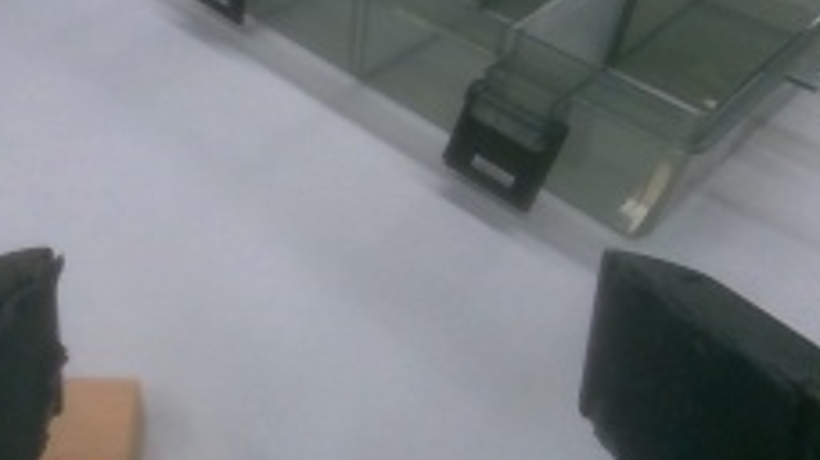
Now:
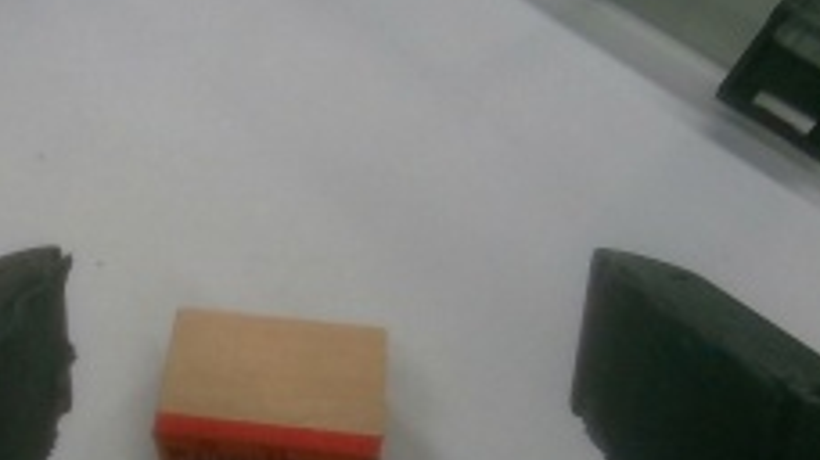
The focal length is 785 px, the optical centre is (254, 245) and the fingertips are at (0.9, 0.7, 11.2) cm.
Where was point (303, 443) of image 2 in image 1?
out of view
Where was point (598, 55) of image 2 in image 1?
[362, 135]
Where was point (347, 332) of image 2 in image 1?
[104, 383]
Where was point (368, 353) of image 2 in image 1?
[121, 400]
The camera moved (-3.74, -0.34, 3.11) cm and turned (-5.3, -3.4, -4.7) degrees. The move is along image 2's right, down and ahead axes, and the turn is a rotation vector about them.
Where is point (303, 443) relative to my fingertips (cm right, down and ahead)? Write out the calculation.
Same point in image 1: out of view, so can't triangulate
Estimated depth ≈ 11.8 cm
Right of the camera = (x - centre x) * depth / focal length = (303 - 254) * 11.8 / 785 = 0.7 cm
Down from the camera = (y - centre y) * depth / focal length = (443 - 245) * 11.8 / 785 = 3.0 cm
Offset = (right, down, depth) - fingertips = (0.7, 3.0, 11.8) - (0.9, 0.7, 11.2) = (-0.2, 2.3, 0.6) cm
Would the fingertips close on that exact spot? no
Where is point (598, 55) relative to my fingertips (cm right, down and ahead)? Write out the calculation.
Same point in image 1: (362, 135)
Lens distortion: small
Corrected for the turn = (362, 135) rotated by (5.3, 3.4, 4.7) degrees = (424, 70)
Shift in x = 424 - 598 = -174 px
Pixels from centre = 424 - 254 = 170 px
Depth = (focal length * move right - pixels from centre * move ahead) / shift = (785 * (-3.74) - 170 * 3.11) / (-174) = (-2935.9 - 528.7) / (-174) = -3464.6 / (-174) = 19.9 cm
Right of the camera = (x - centre x) * depth / focal length = (598 - 254) * 19.9 / 785 = 8.7 cm
Down from the camera = (y - centre y) * depth / focal length = (55 - 245) * 19.9 / 785 = -4.8 cm
Offset = (right, down, depth) - fingertips = (8.7, -4.8, 19.9) - (0.9, 0.7, 11.2) = (7.8, -5.5, 8.7) cm
Would the fingertips close on that exact spot? no
